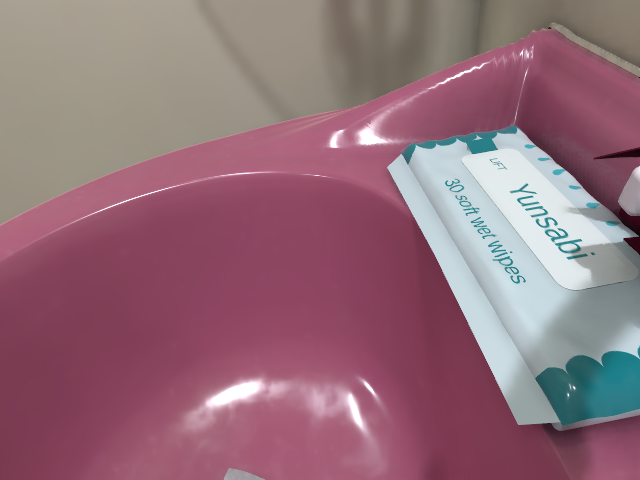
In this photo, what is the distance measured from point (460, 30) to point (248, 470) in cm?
37.6

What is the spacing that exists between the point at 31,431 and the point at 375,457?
20.7 cm

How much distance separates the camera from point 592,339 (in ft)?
0.497

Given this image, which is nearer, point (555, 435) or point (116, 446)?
point (555, 435)

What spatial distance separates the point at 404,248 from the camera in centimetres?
25.4

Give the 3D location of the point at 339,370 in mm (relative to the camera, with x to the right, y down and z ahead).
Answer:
(14, 94, 330)

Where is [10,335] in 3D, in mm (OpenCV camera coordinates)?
(-171, 53, 254)

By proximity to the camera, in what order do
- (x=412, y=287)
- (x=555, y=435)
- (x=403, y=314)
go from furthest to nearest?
(x=403, y=314) > (x=412, y=287) > (x=555, y=435)

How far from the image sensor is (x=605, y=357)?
146mm

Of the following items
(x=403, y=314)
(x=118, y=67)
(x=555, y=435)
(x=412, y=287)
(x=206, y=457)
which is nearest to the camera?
(x=555, y=435)

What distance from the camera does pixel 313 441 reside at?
1.021ft

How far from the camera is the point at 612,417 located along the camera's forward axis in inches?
5.62

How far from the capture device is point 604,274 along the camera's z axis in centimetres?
17.0

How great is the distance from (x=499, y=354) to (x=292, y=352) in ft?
0.651

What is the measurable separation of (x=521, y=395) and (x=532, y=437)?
0.053ft

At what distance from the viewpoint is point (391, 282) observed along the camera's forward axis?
27.8 centimetres

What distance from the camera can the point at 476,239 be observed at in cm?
19.5

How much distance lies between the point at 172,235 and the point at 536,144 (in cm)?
23.0

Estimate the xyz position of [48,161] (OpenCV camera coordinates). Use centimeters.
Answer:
(-24.5, -7.1, 41.5)

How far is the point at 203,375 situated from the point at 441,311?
0.610ft

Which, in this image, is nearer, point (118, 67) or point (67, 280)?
point (67, 280)

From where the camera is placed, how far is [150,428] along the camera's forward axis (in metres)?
0.308

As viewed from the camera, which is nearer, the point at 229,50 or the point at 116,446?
the point at 116,446
